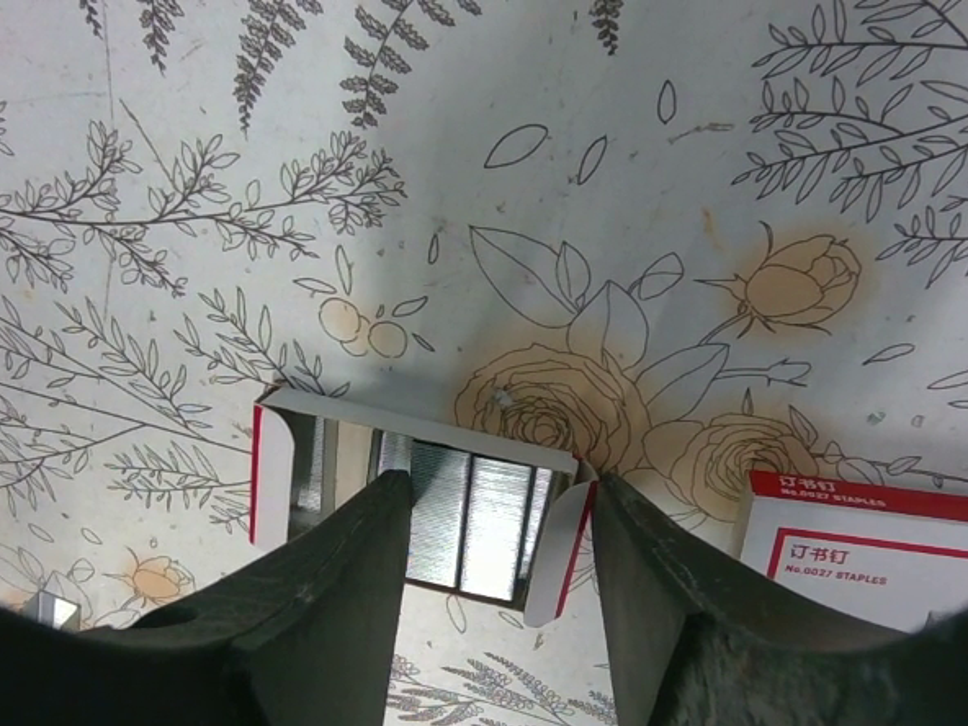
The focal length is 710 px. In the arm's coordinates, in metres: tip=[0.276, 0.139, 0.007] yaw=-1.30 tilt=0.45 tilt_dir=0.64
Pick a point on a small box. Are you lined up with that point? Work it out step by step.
Small box: pixel (898, 555)
Spot straight below the gripper: (499, 487)
Gap right in the image ≈ 0.077 m
Gap up in the image ≈ -0.004 m
Image right, in the arm's axes = (cos(yaw), sin(yaw)) = (cos(-1.30), sin(-1.30)) = (0.267, -0.964)
Image up, in the arm's axes = (-sin(yaw), cos(yaw)) = (0.964, 0.267)
Move = gap right · image right + gap up · image up = 0.077 · (0.267, -0.964) + (-0.004) · (0.964, 0.267) = (0.017, -0.075) m
New position = tip + move = (0.276, 0.139) + (0.017, -0.075) = (0.293, 0.064) m
Length of the move = √(0.017² + (-0.075)²) = 0.077 m
Lined up (within 0.02 m)? 0.077 ≥ 0.02, so no
